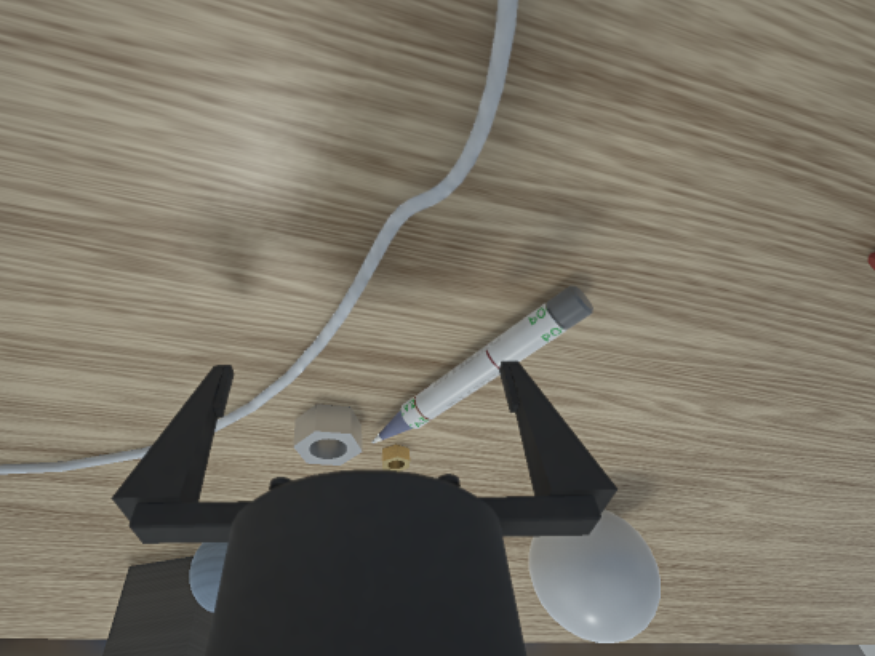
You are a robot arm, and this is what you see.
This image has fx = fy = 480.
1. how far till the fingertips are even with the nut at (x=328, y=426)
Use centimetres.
1.5 cm from the fingertips.
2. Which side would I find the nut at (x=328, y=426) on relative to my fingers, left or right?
Left.
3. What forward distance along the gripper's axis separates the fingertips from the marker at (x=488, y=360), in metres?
Estimated 0.018 m.
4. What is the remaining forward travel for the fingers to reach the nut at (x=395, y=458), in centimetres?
Approx. 2.0 cm.
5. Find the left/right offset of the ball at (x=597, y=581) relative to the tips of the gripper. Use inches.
For the ball at (x=597, y=581): 4.4 in right.
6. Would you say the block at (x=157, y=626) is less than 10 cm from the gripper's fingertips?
No.
